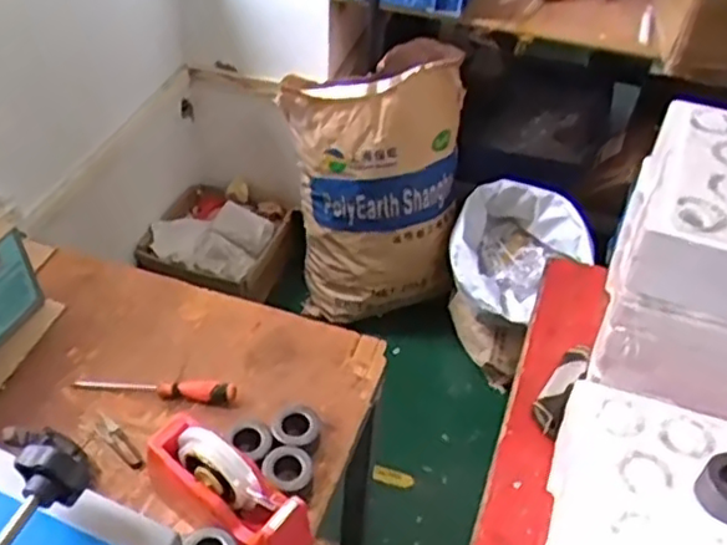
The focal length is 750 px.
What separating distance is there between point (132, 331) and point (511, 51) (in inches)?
61.99

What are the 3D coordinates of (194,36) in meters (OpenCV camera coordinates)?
(-0.398, -0.557, 1.763)

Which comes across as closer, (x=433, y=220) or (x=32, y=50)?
(x=32, y=50)

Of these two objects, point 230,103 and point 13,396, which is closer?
point 13,396

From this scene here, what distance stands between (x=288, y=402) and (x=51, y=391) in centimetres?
32.1

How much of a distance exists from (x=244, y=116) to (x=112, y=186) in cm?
38.6

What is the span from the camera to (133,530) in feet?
2.198

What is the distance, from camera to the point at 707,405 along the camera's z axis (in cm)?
88.1

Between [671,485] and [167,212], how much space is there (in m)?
1.535

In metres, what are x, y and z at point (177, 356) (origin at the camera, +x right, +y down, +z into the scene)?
(-0.261, 0.118, 1.044)

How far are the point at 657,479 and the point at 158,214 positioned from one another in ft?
5.069

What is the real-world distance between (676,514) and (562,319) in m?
0.358

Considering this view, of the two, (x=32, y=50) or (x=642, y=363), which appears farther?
(x=32, y=50)

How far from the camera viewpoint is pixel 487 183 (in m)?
1.775

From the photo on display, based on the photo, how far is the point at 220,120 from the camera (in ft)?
6.320

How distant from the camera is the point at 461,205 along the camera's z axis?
178.6 centimetres

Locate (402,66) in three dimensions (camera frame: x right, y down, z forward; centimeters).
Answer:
(8.5, -45.2, 166.2)

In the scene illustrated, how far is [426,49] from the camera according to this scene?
1632mm

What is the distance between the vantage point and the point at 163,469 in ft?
2.738

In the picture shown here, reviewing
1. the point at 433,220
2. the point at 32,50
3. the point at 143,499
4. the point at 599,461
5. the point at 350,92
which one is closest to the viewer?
the point at 599,461

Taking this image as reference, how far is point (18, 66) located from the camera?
1.291 meters

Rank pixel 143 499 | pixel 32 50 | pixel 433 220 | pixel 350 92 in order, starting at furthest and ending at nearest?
1. pixel 433 220
2. pixel 350 92
3. pixel 32 50
4. pixel 143 499

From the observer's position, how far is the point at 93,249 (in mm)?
1971
